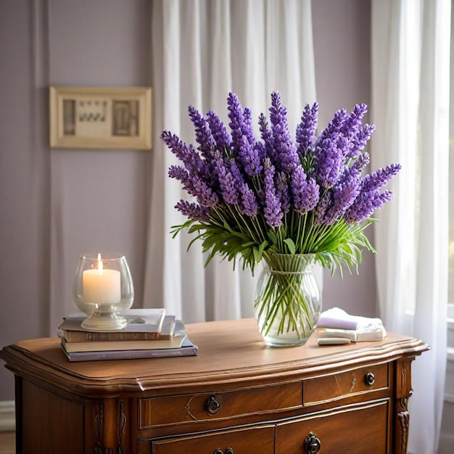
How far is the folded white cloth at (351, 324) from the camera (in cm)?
213.1
